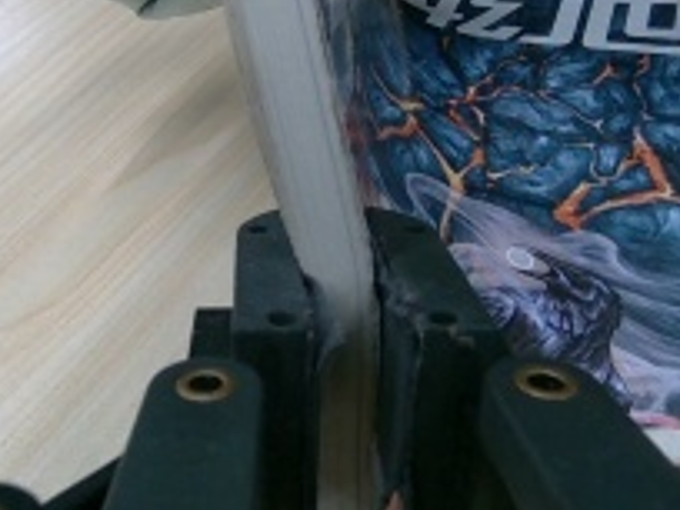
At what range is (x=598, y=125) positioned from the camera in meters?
0.235

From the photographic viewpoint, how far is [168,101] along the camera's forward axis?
27.6 centimetres

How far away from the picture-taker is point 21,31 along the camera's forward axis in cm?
32.7

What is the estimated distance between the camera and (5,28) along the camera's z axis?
330 mm

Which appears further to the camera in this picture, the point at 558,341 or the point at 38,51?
the point at 38,51

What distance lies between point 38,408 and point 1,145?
12.6 cm

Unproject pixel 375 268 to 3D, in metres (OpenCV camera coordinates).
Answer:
(0.004, 0.002, 0.091)

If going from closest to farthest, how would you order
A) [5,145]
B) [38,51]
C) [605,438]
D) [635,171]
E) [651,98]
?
[605,438] → [635,171] → [651,98] → [5,145] → [38,51]

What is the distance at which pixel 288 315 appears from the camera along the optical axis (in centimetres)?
7.9

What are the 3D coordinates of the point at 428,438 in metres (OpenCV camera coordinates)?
(0.009, 0.019, 0.078)

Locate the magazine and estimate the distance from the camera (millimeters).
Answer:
(635,201), 212 millimeters

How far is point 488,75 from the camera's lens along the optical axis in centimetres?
25.8

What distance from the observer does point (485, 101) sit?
0.809 ft

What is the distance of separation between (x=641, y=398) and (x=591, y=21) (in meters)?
0.160

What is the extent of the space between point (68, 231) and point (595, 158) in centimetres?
16.8

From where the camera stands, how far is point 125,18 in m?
0.323

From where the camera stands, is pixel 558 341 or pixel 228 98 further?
pixel 228 98

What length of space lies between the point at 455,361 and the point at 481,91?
19.1cm
